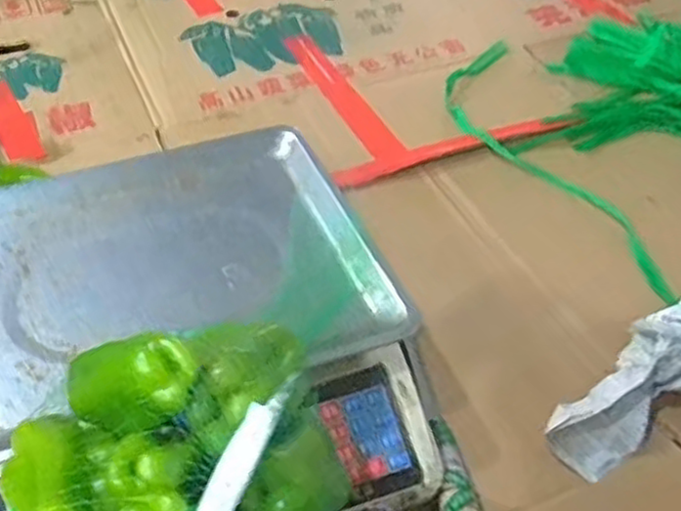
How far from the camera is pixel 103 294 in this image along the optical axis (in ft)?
1.69

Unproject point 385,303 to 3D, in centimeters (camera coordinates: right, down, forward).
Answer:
(3.0, 3.4, 53.0)

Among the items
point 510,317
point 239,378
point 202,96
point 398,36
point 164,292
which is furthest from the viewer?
point 398,36

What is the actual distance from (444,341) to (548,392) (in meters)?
0.09

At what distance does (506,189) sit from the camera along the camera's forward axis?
0.79 m

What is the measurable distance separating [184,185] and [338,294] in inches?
6.80

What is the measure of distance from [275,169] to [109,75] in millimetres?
354

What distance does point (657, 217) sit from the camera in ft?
2.63

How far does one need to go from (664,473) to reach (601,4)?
679 millimetres

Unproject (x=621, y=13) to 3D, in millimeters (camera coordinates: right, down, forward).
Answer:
(369, -327, 1008)

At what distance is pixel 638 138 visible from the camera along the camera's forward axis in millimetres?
871

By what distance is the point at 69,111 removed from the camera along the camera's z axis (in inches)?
30.70

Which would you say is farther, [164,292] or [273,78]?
[273,78]

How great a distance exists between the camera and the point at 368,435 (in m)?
0.52

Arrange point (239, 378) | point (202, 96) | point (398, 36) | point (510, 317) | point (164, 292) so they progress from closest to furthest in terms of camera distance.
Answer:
1. point (239, 378)
2. point (164, 292)
3. point (510, 317)
4. point (202, 96)
5. point (398, 36)

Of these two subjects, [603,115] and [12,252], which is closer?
[12,252]

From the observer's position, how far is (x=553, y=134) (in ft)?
2.79

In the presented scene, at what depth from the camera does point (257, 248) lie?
22.22 inches

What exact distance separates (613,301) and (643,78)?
34.8 centimetres

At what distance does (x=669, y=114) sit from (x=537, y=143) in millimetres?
166

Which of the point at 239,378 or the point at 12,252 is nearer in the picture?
the point at 239,378

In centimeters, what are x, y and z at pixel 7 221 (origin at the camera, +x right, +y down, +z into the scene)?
(-27.5, -2.8, 54.5)

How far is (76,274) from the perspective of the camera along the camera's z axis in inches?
20.67
